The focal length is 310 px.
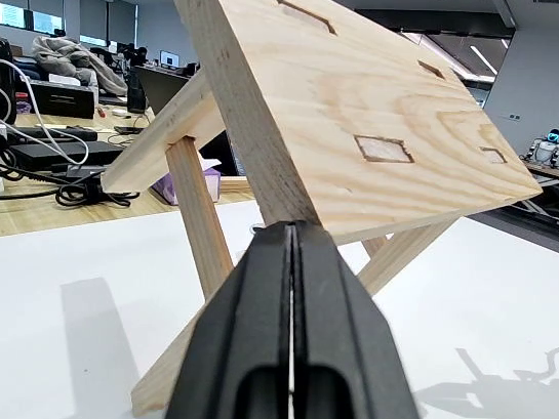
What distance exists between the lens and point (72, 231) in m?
0.419

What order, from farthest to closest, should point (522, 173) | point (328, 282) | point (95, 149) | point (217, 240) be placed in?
point (95, 149), point (522, 173), point (217, 240), point (328, 282)

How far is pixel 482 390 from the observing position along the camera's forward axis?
0.303m

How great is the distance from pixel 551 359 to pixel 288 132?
48.4 cm

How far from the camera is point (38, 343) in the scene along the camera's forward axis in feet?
0.837

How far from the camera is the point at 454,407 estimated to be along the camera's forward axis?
27.7 cm

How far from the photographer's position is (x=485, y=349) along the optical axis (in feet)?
1.198

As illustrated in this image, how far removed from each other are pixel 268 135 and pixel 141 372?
23.5 centimetres

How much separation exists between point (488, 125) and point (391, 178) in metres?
0.156

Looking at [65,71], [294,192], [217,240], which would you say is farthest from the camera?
[65,71]

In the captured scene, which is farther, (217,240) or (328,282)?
(217,240)

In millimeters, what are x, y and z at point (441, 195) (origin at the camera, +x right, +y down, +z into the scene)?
(78, -7, 146)

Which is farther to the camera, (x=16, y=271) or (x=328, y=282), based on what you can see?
(x=16, y=271)

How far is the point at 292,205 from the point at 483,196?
0.126 m

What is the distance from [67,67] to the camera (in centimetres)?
131.2

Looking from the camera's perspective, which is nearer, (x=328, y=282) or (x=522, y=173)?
(x=328, y=282)

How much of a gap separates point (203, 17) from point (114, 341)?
262mm

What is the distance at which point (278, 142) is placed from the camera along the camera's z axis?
0.111 m

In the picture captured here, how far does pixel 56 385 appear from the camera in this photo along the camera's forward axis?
0.227 m

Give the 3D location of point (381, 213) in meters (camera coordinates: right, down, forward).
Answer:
(0.039, 0.002, 0.117)

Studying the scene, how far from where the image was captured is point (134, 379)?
24.4cm

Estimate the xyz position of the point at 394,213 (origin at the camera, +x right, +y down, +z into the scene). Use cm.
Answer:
(4.6, 0.2, 12.1)

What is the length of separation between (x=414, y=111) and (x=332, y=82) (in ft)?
0.204
